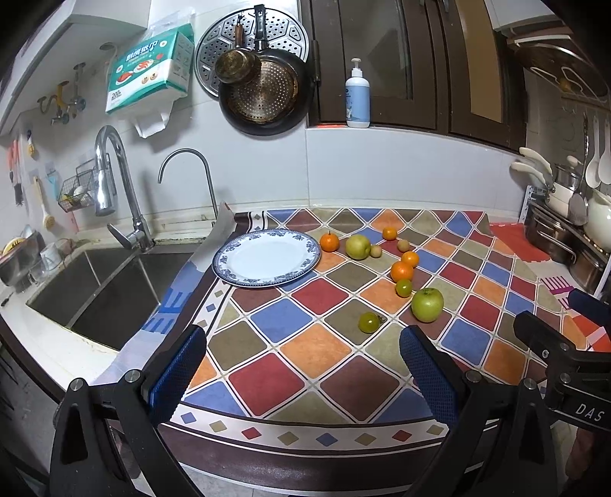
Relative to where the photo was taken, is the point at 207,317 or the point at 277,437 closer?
the point at 277,437

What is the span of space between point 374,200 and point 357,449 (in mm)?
559

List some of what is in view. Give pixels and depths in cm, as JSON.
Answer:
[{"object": "blue-rimmed white plate", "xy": [266, 256], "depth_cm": 48.3}, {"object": "steel sink", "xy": [103, 291], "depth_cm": 43.9}, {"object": "yellow-green apple", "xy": [358, 247], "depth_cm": 43.7}, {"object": "pump bottle", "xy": [358, 98], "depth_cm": 45.5}, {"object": "green apple", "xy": [427, 304], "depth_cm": 28.8}]

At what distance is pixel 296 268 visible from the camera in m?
0.432

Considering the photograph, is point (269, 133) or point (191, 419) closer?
point (191, 419)

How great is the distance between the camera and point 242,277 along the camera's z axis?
16.38 inches

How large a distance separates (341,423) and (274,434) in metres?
0.069

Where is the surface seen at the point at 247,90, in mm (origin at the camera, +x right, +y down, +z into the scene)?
(-125, -382, 419)

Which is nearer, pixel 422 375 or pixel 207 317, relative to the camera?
pixel 422 375

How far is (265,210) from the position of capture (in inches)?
23.79

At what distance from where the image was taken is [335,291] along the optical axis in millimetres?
381

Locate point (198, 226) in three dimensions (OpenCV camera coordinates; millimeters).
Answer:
(-311, -97, 644)

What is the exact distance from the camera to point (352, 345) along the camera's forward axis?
0.287 metres

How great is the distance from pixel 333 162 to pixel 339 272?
291mm

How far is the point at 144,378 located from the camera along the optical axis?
0.061 metres

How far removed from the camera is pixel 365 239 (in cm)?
44.3

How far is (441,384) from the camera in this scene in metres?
0.064

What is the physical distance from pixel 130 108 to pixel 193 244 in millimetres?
424
